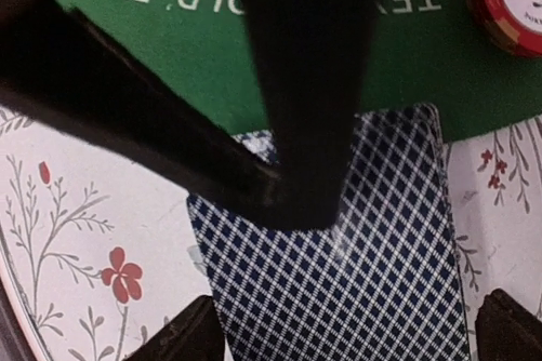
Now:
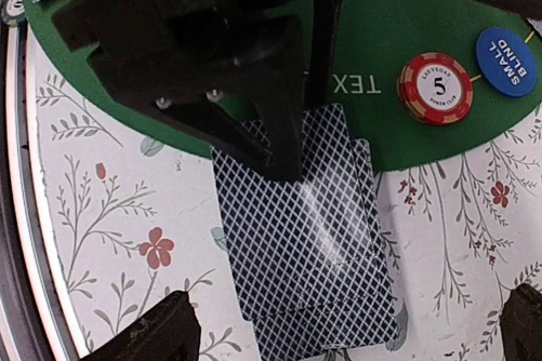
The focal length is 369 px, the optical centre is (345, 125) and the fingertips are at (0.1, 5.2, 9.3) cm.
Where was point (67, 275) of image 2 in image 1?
[33, 307]
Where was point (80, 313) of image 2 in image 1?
[55, 353]
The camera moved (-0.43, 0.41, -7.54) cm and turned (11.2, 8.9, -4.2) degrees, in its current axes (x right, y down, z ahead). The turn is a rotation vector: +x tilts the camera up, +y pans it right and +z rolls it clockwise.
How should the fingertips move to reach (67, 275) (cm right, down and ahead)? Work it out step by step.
In image 1: (33, 307)
Lens distortion: too large to triangulate
Depth ≈ 13.8 cm
Right of the camera ≈ -14.0 cm
Down from the camera ≈ 7.5 cm
From the fingertips = (right, down, depth) - fingertips = (-14.0, 7.5, 13.8) - (0.1, 5.2, 9.3) = (-14.1, 2.3, 4.5) cm
Would closing now pinch that exact spot? no
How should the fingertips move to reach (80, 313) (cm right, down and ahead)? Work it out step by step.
In image 1: (55, 353)
Lens distortion: too large to triangulate
Depth ≈ 13.4 cm
Right of the camera ≈ -13.2 cm
Down from the camera ≈ 9.4 cm
From the fingertips = (right, down, depth) - fingertips = (-13.2, 9.4, 13.4) - (0.1, 5.2, 9.3) = (-13.3, 4.2, 4.1) cm
Would closing now pinch that exact spot? no
